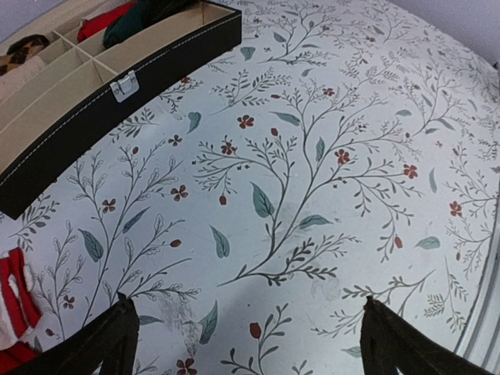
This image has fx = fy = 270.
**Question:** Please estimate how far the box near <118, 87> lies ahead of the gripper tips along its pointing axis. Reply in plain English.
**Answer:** 6.6 inches or so.

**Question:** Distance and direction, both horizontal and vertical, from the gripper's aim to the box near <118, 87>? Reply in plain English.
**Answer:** Shift it 4.7 inches left and 3.0 inches up.

